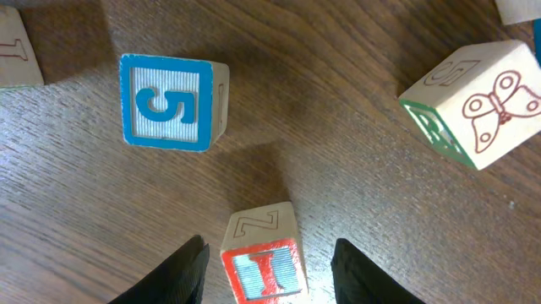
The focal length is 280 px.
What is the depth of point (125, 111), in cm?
9.0
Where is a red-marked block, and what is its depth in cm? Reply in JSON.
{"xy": [264, 270], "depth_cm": 10.6}
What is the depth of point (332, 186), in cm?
12.8
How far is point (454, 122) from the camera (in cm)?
8.8
